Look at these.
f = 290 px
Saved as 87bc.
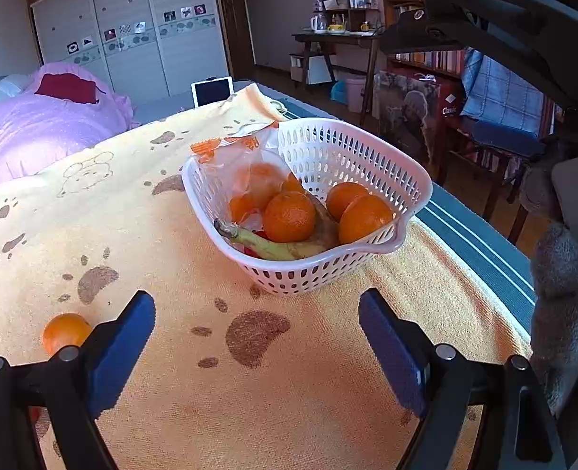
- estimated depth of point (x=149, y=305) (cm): 10.2
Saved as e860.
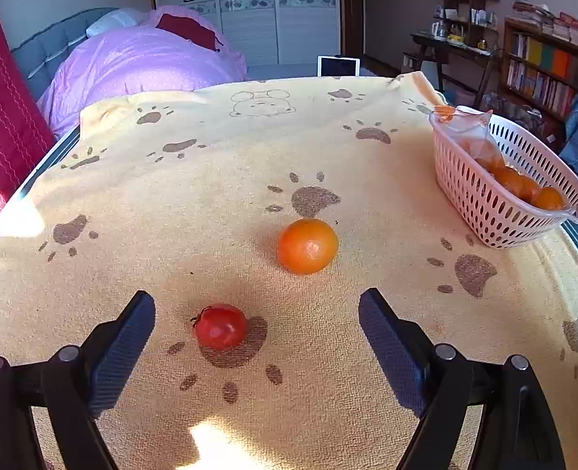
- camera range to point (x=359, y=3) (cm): 403.2
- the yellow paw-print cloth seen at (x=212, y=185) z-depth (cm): 27.0
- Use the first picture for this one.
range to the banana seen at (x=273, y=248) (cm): 17.8
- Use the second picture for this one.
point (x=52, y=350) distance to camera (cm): 14.4
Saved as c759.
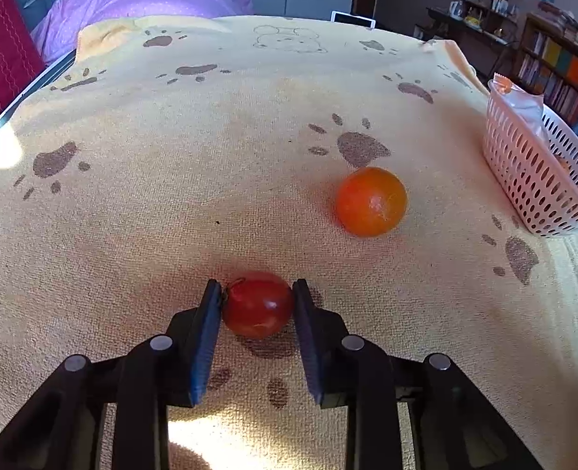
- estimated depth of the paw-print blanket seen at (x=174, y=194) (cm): 16.2
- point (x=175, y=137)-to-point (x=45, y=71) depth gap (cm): 10.0
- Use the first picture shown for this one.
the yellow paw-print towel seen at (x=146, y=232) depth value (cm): 26.7
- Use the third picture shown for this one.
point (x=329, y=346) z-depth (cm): 8.0
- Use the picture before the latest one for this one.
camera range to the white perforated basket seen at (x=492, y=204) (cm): 18.3
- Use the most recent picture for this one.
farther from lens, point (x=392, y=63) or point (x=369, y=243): point (x=392, y=63)
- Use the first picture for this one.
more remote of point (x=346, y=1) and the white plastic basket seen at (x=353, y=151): point (x=346, y=1)
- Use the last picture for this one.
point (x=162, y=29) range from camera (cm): 32.4
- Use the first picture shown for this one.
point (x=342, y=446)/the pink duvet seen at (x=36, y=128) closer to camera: point (x=342, y=446)
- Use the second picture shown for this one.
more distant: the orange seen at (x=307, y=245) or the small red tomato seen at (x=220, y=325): orange
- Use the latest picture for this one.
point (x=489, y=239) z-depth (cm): 17.9
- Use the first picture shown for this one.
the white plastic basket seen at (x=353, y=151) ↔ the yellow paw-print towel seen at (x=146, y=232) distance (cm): 21.9
